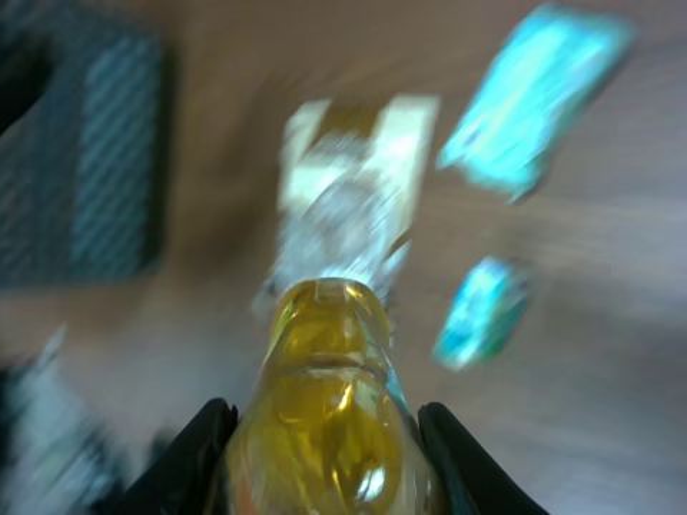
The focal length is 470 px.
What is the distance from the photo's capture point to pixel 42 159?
518mm

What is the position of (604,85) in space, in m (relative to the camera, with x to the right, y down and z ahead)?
(0.182, -0.120, 0.322)

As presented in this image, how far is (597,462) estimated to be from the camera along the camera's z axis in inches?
12.50

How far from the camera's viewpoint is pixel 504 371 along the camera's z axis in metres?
0.360

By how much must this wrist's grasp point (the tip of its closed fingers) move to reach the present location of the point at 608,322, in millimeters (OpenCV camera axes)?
(182, 10, 221)

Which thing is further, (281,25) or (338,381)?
(281,25)

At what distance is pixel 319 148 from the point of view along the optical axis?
44.1cm

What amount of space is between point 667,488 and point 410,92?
1.163 ft

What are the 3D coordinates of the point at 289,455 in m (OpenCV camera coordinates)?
(-0.008, 0.030, 0.071)

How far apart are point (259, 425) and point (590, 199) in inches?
12.63

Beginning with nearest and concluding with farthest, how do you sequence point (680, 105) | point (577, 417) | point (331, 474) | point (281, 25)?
point (331, 474)
point (680, 105)
point (577, 417)
point (281, 25)

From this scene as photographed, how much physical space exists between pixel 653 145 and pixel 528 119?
0.080m

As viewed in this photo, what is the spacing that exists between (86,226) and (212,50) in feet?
0.926

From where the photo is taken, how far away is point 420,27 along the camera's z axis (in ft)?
1.374

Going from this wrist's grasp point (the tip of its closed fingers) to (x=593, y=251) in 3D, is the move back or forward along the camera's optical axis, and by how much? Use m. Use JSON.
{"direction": "forward", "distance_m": 0.229}

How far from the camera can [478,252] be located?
1.236ft

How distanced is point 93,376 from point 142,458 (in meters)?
0.196

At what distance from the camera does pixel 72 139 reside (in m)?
0.542

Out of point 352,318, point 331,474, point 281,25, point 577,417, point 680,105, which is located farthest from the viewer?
point 281,25

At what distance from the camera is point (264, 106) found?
1.795 feet

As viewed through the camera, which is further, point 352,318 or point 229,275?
point 229,275

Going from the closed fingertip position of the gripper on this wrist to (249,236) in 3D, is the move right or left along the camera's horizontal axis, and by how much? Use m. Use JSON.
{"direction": "left", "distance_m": 0.111}

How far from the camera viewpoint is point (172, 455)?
7.0 centimetres

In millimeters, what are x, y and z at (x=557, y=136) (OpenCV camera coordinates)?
(152, -86, 329)

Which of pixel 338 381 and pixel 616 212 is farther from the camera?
pixel 616 212

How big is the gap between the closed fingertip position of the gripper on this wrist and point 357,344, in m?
0.017

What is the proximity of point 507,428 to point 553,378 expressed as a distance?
0.179 feet
